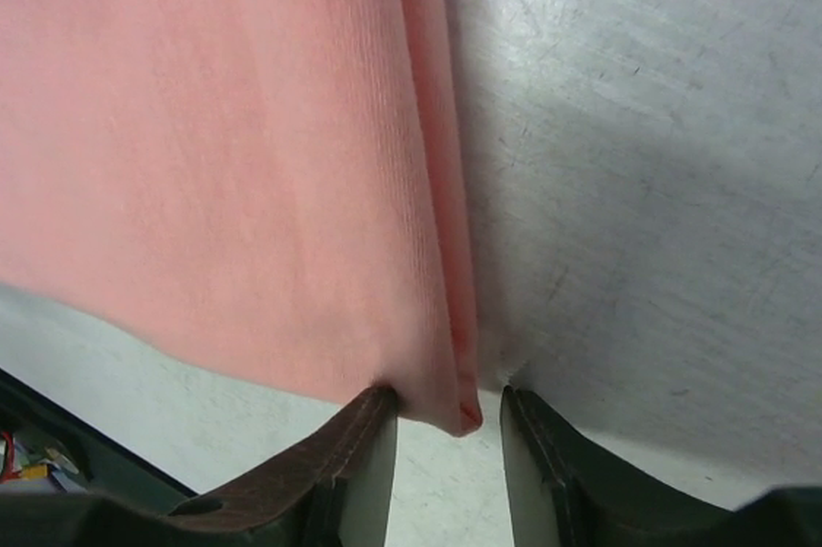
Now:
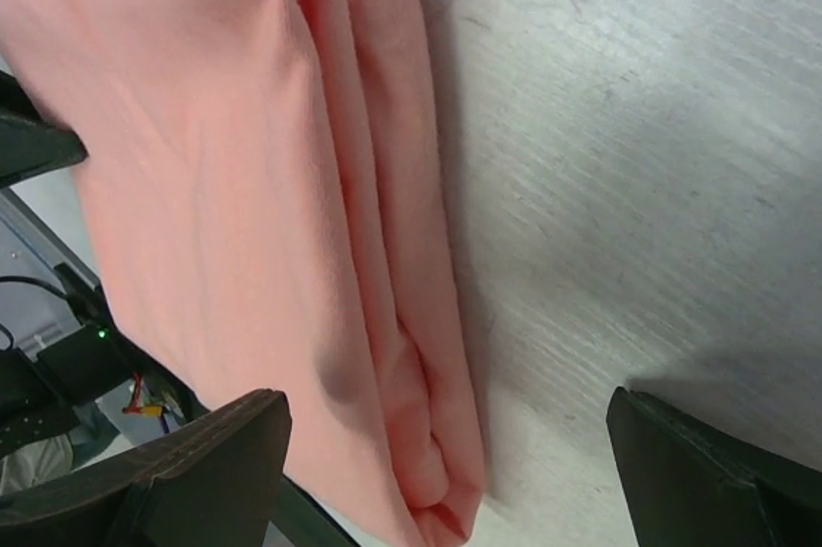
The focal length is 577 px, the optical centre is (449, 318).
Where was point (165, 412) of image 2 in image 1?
[53, 470]
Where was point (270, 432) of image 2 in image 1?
on the gripper
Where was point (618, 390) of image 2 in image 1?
on the gripper
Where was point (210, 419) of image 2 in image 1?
on the gripper
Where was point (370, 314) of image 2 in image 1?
moved
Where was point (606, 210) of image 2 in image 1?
[814, 62]
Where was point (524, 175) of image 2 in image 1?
[657, 29]
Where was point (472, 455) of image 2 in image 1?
moved
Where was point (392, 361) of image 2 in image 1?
moved
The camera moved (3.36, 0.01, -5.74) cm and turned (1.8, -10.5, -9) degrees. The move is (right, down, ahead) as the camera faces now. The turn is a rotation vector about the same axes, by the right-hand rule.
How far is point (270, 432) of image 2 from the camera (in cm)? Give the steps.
In image 1: it moves with the camera, so can't triangulate
Depth by eye ≈ 13.2 cm
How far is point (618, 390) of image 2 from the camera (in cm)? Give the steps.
In image 1: it moves with the camera, so can't triangulate
Depth by eye ≈ 14.1 cm
